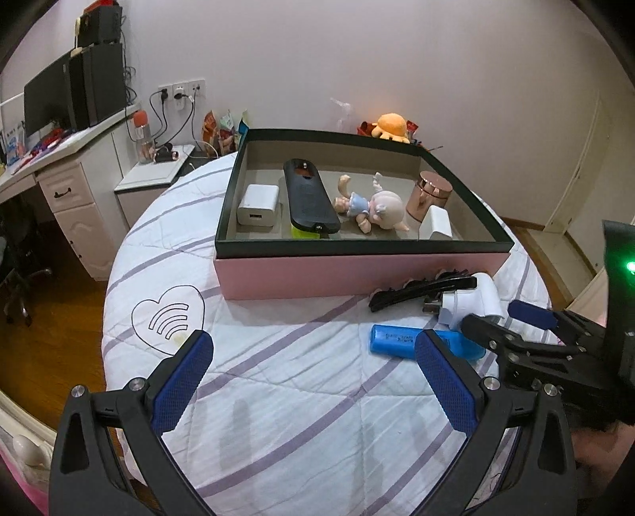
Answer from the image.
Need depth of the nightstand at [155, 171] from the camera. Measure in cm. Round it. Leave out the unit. 85
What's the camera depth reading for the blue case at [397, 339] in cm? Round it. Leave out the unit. 16
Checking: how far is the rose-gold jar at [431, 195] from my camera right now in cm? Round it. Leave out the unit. 25
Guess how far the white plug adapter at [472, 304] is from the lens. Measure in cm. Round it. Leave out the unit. 16
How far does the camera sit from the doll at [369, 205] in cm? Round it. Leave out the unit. 24
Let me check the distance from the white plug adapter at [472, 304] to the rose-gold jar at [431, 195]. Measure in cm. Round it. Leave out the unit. 15
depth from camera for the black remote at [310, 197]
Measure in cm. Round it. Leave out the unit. 24
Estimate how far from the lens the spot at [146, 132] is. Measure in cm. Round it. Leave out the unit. 81
